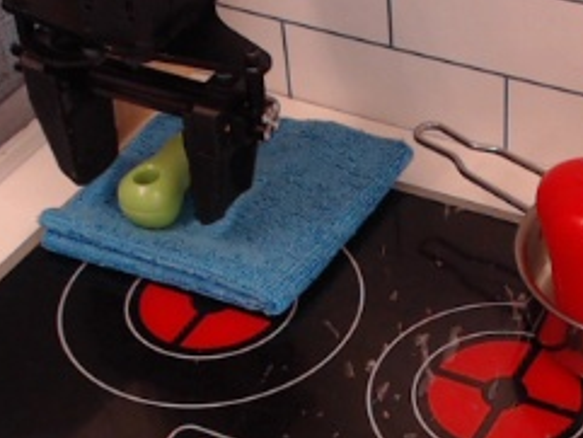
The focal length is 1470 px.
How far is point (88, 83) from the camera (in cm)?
51.8
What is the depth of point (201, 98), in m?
0.496
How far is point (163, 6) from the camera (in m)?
0.486
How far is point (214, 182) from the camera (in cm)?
51.3
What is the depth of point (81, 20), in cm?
49.0
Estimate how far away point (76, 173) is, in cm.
54.0
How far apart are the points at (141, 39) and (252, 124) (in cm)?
4.5
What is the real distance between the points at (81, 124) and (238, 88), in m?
0.072
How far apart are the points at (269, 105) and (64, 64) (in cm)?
7.7
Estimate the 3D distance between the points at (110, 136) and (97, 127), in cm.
1.0
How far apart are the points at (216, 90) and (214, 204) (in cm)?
4.4
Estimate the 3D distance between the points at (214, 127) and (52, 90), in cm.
6.5
